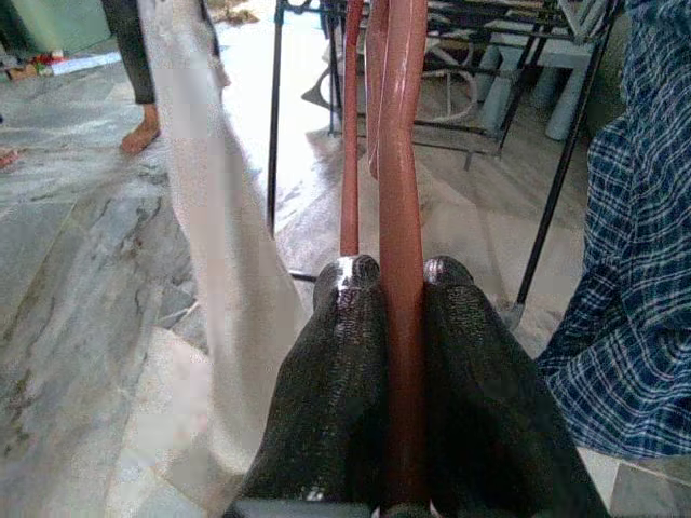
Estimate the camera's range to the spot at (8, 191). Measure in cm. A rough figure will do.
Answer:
about 116 cm
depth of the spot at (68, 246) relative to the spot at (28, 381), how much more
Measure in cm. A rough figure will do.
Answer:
about 22 cm
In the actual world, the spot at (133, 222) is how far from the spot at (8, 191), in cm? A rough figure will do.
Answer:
about 38 cm
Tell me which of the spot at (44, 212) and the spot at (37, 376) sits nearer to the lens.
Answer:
the spot at (37, 376)
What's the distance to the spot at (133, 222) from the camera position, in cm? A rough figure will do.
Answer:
about 110 cm
